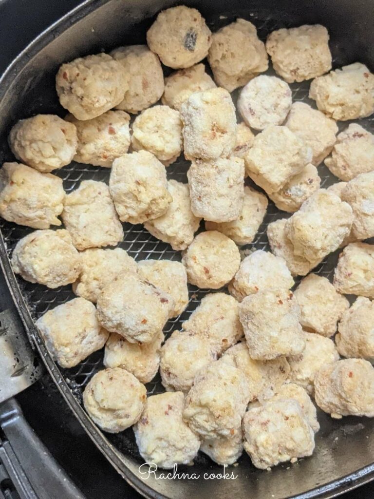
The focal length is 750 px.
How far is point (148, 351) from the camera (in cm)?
30.1
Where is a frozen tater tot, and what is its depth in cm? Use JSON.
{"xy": [166, 431], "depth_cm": 28.9}
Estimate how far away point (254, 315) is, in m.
0.293
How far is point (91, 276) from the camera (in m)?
0.301
